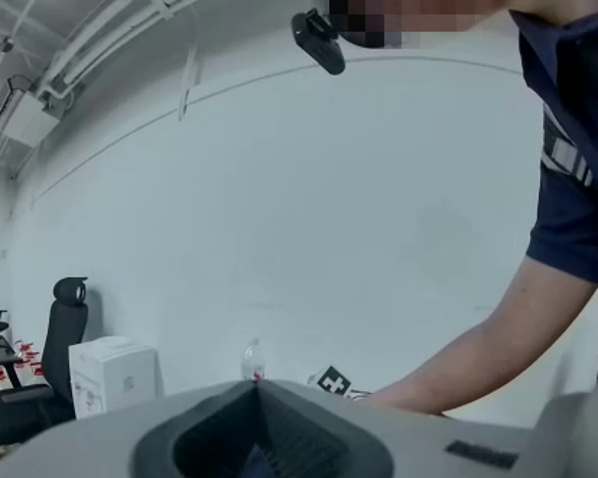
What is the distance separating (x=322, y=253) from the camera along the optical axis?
74.2 cm

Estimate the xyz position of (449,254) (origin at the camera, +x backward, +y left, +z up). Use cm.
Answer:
(-66.4, -49.1, -3.7)

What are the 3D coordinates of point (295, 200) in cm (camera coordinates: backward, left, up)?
(-80.5, 1.1, 14.3)

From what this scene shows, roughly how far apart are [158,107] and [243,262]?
1216 mm

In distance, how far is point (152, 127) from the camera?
1.10m

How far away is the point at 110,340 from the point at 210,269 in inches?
24.05

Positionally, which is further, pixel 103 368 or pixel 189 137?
pixel 189 137

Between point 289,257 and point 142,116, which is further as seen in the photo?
point 142,116

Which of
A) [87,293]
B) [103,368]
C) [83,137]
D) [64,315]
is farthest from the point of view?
[83,137]

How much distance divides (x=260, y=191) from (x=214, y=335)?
0.60 meters

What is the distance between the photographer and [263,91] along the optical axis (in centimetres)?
96.6

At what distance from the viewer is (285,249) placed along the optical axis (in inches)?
30.33

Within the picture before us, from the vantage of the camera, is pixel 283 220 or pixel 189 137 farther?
pixel 189 137

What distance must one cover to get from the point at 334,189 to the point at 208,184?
53.2cm

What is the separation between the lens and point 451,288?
639 millimetres

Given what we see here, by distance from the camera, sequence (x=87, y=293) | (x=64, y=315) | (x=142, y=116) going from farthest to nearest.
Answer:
(x=142, y=116)
(x=87, y=293)
(x=64, y=315)

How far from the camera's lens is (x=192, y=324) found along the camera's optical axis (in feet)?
2.52

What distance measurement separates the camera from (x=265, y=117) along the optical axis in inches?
36.39

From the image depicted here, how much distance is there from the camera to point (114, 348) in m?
0.62

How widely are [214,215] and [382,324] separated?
744 mm

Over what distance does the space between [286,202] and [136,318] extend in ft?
2.96

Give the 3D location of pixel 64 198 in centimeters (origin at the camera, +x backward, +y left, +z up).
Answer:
(-127.0, 203.3, 47.0)

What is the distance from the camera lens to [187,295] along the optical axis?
803 millimetres
